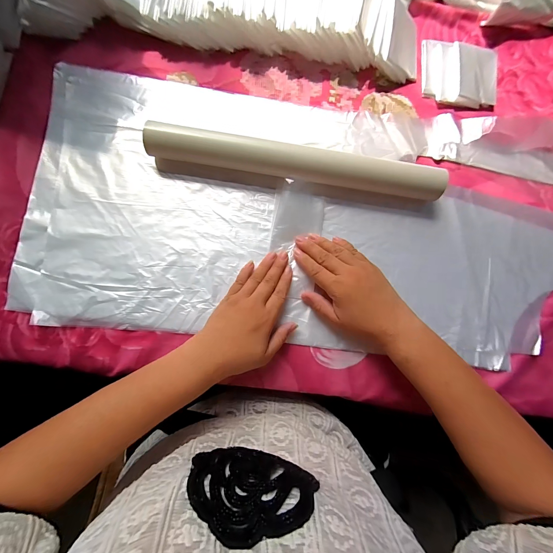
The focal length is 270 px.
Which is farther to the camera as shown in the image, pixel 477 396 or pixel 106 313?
pixel 106 313

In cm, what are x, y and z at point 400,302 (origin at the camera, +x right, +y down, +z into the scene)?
(13.6, 2.8, 30.0)

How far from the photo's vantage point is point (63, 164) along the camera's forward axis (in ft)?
1.088

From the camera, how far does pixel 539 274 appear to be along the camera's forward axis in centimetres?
35.7

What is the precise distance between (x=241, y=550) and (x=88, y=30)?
564 millimetres

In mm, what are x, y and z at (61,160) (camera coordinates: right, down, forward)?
(-262, -142, 332)

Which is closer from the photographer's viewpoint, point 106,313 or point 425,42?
point 106,313

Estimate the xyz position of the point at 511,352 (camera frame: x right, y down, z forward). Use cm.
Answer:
(29.2, 9.4, 34.0)

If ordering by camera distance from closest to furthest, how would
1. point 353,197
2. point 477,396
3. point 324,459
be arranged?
1. point 477,396
2. point 324,459
3. point 353,197

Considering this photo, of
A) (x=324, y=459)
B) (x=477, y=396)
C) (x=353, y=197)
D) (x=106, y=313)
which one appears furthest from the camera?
(x=353, y=197)

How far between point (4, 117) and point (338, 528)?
546mm

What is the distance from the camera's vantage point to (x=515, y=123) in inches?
13.90

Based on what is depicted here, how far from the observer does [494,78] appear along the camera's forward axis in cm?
37.4

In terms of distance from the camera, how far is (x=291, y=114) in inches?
14.31

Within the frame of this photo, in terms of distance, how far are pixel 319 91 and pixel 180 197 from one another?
0.769ft

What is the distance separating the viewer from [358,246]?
35.1 cm

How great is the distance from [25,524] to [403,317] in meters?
0.359

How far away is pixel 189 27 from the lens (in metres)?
0.337

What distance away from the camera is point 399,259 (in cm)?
35.0

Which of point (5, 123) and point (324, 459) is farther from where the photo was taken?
point (5, 123)

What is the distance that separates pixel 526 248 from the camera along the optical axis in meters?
0.357

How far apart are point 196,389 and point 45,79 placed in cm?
41.4

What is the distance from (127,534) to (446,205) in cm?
45.3
